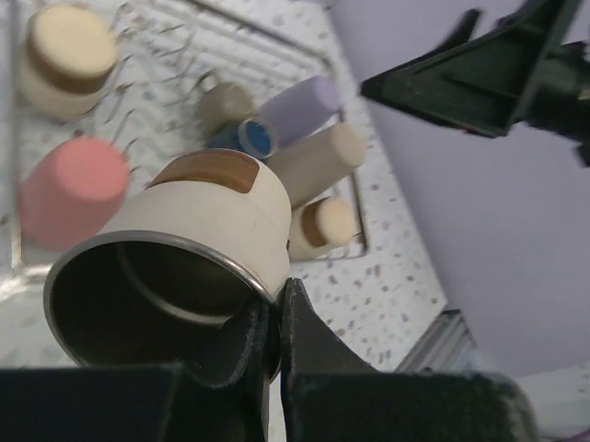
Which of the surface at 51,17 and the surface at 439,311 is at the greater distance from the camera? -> surface at 439,311
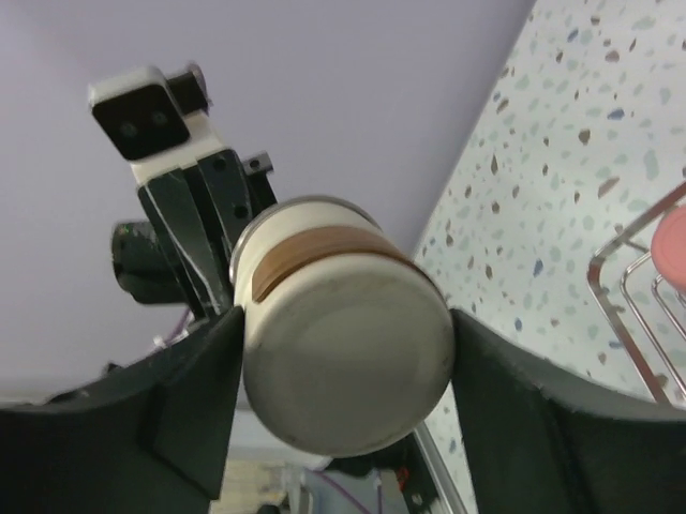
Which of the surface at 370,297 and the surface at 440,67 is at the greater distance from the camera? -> surface at 440,67
